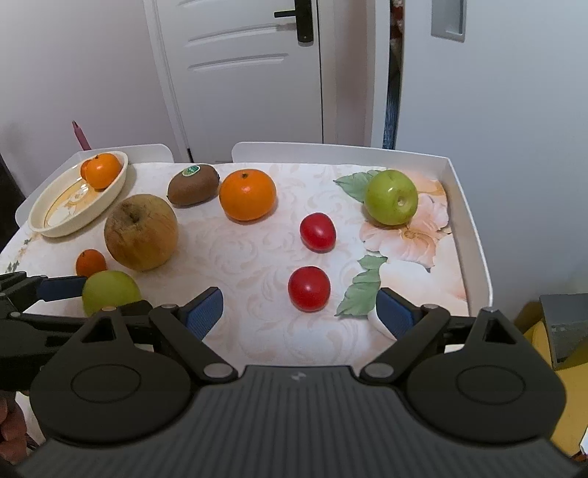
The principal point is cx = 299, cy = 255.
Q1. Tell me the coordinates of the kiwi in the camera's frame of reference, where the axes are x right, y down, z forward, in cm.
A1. [-11.4, -4.8, 28.5]

